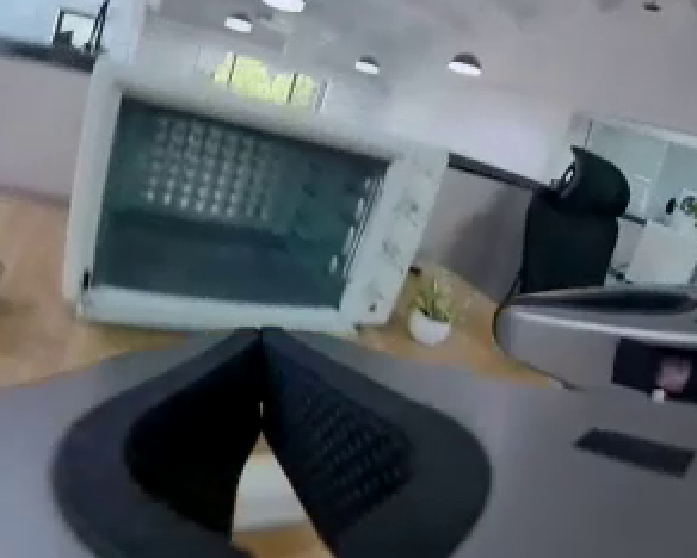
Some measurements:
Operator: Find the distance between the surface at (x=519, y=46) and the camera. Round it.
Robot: 473 cm
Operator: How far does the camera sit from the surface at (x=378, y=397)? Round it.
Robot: 9 cm
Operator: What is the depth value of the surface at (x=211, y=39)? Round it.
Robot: 455 cm
